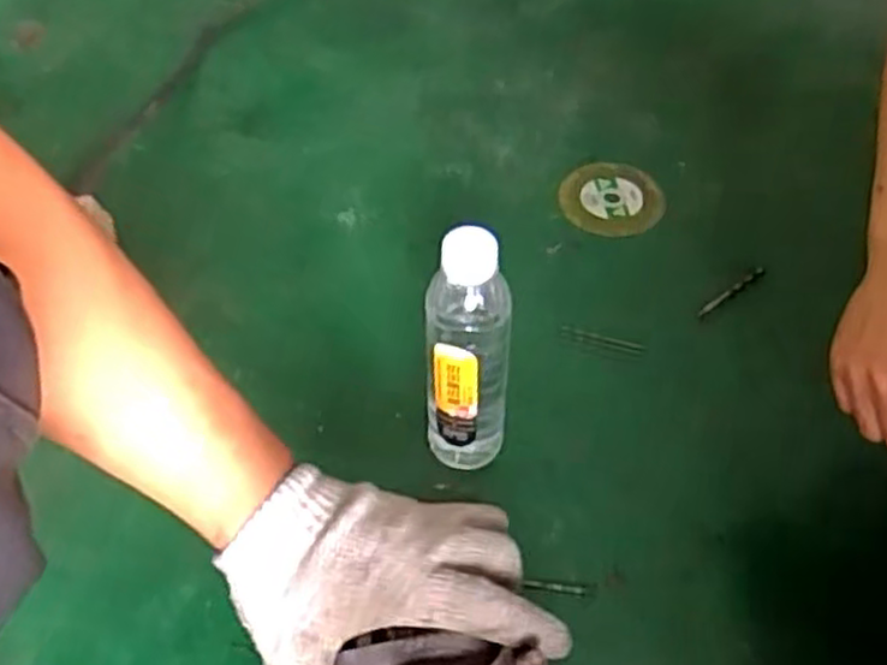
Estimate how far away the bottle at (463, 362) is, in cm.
56.4
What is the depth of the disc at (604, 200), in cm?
82.7
